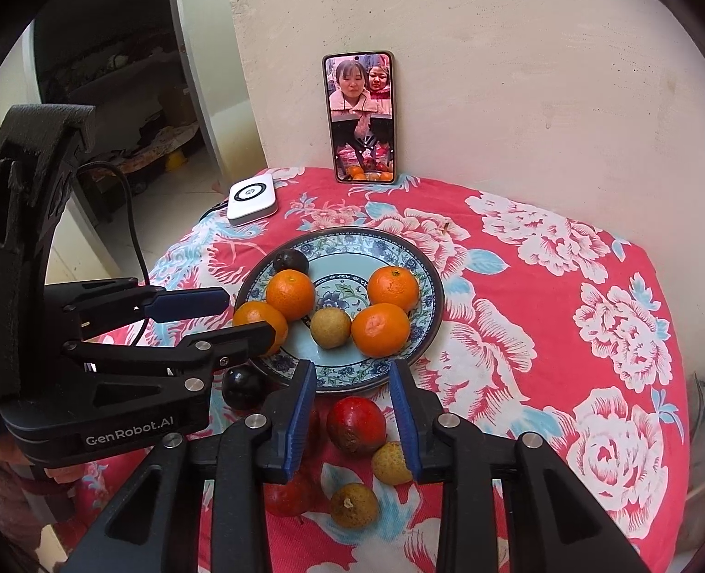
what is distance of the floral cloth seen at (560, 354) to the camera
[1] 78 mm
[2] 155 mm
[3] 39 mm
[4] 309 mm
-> [2]
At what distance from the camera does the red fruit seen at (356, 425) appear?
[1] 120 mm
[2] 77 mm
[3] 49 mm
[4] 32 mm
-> [1]
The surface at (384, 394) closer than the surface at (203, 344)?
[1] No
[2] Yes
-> [1]
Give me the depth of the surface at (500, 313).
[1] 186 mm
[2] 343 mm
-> [1]
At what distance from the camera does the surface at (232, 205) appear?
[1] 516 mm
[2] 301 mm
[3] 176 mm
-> [2]
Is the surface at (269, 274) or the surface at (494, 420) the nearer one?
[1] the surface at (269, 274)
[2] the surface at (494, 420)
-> [2]
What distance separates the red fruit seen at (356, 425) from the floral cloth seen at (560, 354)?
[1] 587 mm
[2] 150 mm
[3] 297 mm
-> [2]
